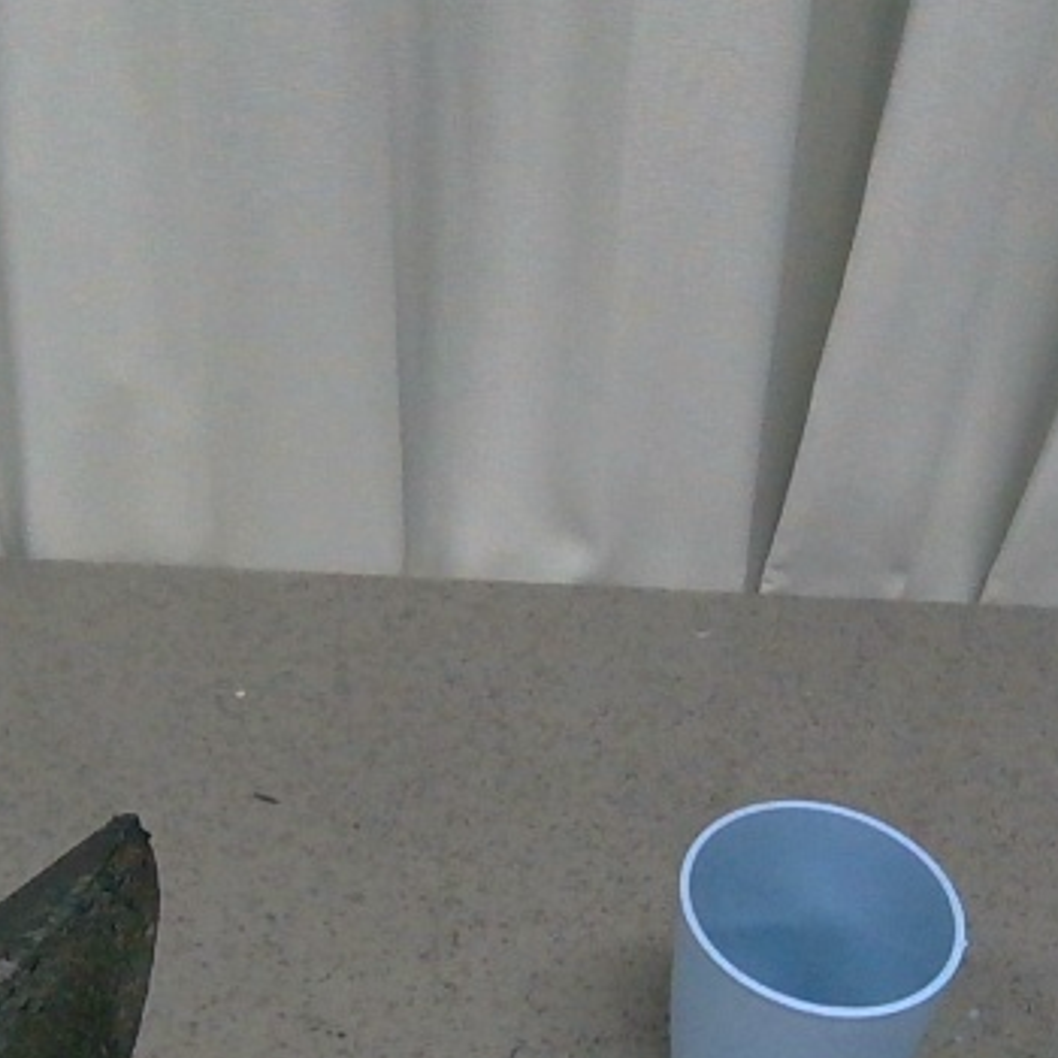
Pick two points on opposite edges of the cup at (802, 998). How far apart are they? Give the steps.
Physical size ≈ 6.8 cm
Endpoints: (679, 937), (912, 1053)
Apparent size = √((912 - 679)² + (1053 - 937)²) = 260 px
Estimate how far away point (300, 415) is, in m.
0.614
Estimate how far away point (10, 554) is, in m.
0.667
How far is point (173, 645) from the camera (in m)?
0.595
